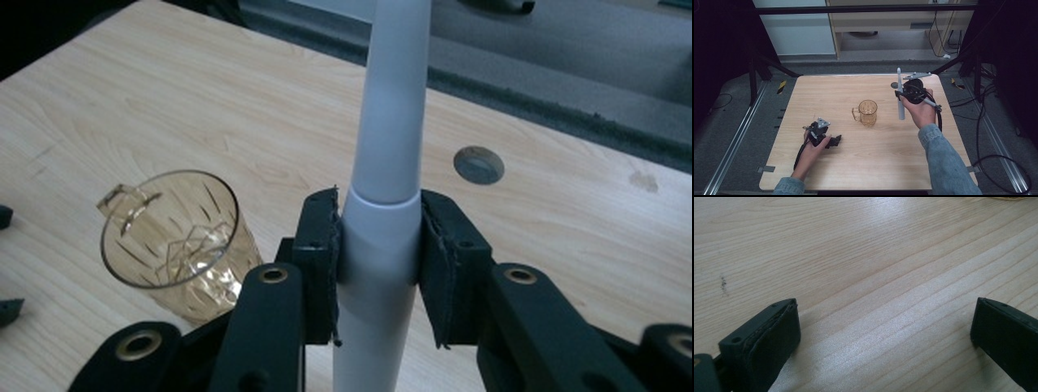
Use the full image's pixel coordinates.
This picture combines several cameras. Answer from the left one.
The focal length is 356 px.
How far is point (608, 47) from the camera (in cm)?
140.9
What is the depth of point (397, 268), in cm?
8.8
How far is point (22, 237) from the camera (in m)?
0.309
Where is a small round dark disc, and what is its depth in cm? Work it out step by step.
Position in the image: (477, 165)
Edge pixels: (454, 165), (503, 165)
Span in the image = 503 - 454 = 49 px
Real span ~ 4.8 cm
Depth = focal length * real span / span in the image = 356 * 4.8 / 49 = 34.9 cm
